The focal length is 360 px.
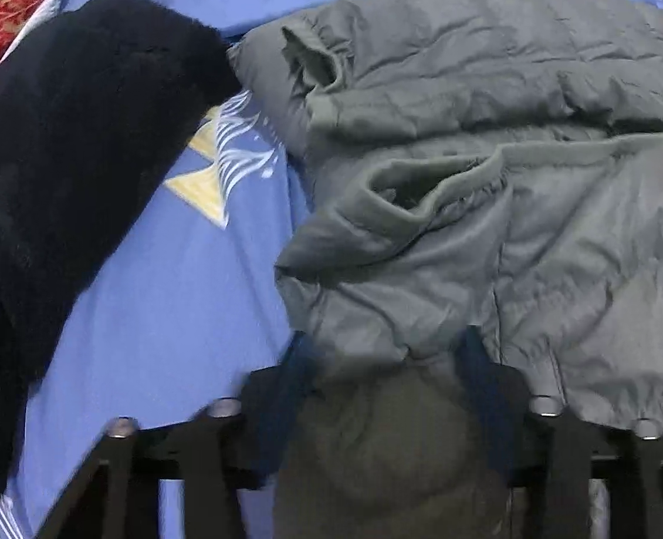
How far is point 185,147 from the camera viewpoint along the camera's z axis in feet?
0.826

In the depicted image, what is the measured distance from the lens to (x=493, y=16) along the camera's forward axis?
0.165 meters

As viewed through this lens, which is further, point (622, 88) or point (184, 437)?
point (622, 88)

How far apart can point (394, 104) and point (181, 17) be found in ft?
0.752

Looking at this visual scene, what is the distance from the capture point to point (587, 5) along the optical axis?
6.45 inches

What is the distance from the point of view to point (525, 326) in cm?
13.0

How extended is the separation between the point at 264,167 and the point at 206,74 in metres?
0.107

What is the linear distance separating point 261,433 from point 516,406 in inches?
2.27

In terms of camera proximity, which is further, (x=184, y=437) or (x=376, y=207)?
(x=376, y=207)

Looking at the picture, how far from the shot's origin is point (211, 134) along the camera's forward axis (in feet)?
0.821

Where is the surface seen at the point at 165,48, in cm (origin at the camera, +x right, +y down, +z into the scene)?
(-13.4, -16.3, 21.6)

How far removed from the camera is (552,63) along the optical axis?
0.450 ft

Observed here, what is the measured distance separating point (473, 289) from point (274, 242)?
106 mm

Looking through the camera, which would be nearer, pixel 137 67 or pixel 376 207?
pixel 376 207

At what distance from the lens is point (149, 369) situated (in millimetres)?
186

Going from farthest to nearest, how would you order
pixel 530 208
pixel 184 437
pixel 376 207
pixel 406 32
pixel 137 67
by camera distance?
pixel 137 67 → pixel 406 32 → pixel 530 208 → pixel 376 207 → pixel 184 437

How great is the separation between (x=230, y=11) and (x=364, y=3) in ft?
0.631

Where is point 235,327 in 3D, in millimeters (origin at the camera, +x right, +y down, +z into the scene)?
(-50, 30, 182)

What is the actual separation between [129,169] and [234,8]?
7.93 inches

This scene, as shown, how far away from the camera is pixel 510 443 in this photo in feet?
0.202

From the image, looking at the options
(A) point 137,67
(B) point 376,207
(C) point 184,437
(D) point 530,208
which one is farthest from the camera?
(A) point 137,67

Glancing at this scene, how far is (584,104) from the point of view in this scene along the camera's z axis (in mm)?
132

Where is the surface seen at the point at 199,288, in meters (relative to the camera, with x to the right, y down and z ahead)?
(-0.076, 0.012, 0.199)
